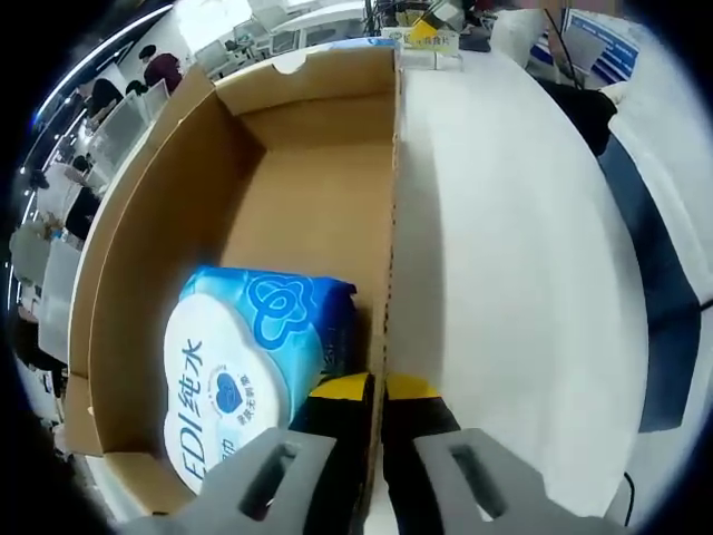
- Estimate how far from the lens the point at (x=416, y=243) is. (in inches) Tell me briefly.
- It's roughly 6.0 inches from the lens.
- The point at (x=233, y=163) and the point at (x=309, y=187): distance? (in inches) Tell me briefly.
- Best guess: 3.2 inches.
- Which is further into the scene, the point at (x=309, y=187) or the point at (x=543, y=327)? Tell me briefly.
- Probably the point at (x=309, y=187).
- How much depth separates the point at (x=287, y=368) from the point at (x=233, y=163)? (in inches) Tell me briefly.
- That's about 3.6 inches.
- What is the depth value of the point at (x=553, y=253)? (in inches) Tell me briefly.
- Roughly 5.4 inches from the viewpoint.
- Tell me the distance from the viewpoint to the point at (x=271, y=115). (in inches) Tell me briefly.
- The depth is 6.2 inches.
